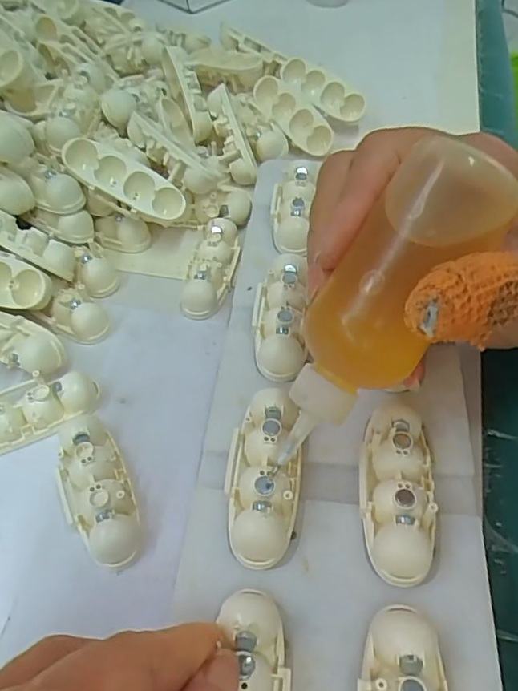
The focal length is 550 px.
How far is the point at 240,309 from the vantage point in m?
0.25

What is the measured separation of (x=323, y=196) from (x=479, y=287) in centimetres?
6.6

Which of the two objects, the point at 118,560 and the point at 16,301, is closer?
the point at 118,560

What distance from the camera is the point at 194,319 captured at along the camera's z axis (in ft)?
0.89

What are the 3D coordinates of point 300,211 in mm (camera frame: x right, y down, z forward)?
(20, -65, 265)

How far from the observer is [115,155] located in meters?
0.28

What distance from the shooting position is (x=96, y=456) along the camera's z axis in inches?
8.35

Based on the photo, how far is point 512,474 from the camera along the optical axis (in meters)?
0.22

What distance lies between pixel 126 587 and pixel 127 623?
0.039 feet

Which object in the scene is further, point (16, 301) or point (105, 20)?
point (105, 20)

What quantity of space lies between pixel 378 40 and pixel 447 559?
52.8 cm

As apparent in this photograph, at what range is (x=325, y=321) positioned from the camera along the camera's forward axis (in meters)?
0.16

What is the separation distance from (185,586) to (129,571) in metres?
0.03

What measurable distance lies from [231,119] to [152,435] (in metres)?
0.20

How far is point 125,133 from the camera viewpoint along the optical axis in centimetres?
30.8

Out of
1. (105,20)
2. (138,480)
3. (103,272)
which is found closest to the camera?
(138,480)

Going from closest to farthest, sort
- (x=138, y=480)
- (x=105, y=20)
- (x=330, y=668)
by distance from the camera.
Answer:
(x=330, y=668)
(x=138, y=480)
(x=105, y=20)

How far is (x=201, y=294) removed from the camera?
266 mm

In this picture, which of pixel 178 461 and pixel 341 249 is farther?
pixel 178 461

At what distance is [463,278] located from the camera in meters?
0.14

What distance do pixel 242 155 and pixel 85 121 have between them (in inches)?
3.49

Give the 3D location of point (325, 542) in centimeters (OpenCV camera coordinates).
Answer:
(2.2, 6.6, 18.3)

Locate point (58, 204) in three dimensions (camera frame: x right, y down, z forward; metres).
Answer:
(-0.100, -0.070, 0.274)
